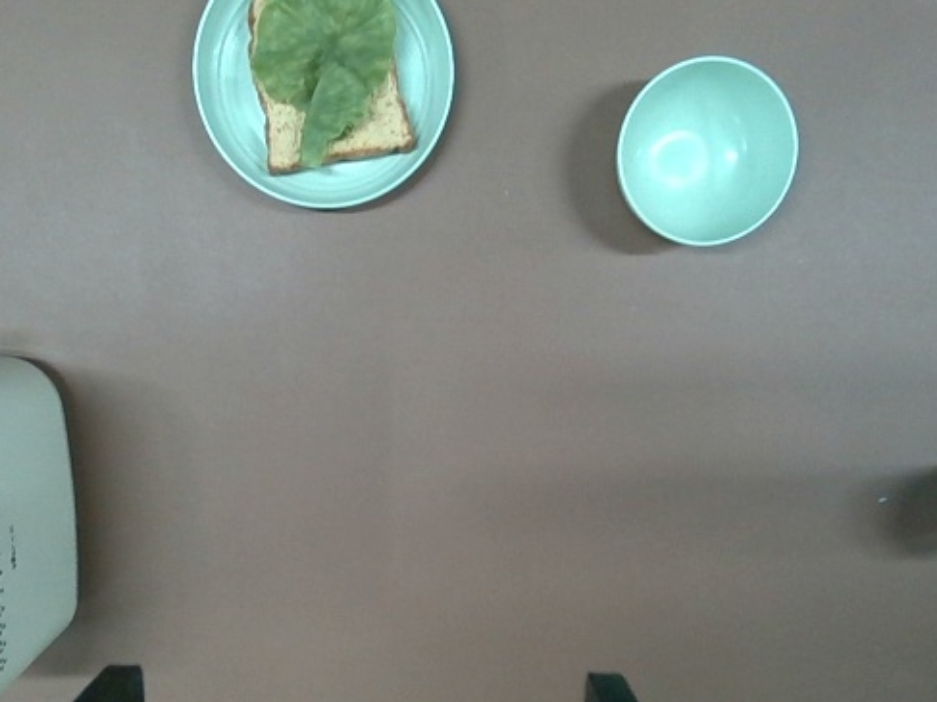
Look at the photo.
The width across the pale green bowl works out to 13 centimeters.
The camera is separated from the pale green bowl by 59 centimeters.
